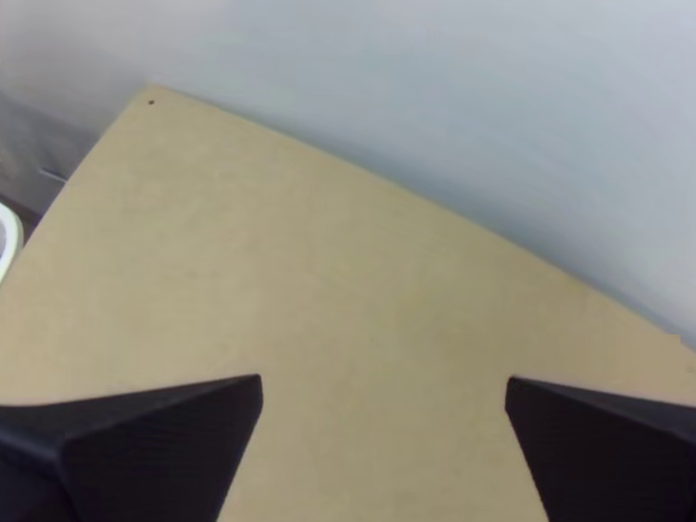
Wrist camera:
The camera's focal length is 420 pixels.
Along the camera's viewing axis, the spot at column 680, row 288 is 46.9 cm out.
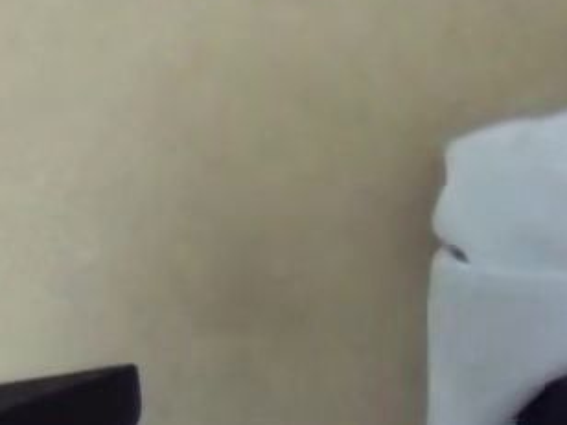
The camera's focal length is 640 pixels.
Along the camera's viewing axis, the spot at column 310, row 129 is 15.0 cm out.
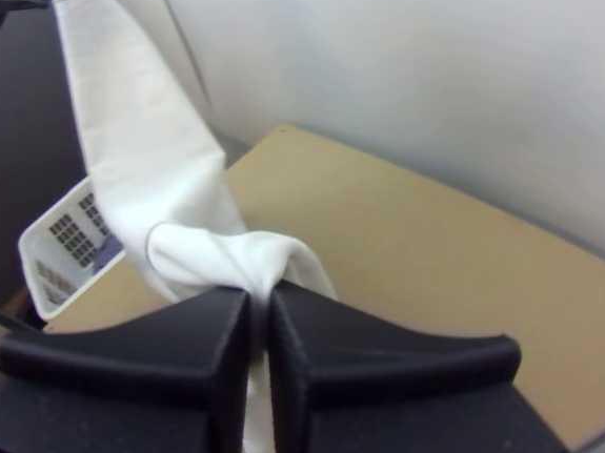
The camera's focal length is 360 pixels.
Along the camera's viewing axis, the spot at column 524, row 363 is 41.0 cm out.
